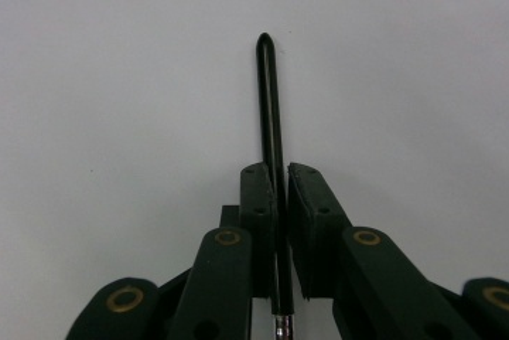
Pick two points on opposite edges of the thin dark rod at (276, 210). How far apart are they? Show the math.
True size: about 10.2 cm
Endpoints: (265, 33), (283, 314)
Size in pixels = sqrt((283 - 265)^2 + (314 - 33)^2) = 282 px
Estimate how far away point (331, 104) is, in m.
0.12
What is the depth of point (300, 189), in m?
0.08
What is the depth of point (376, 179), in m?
0.11
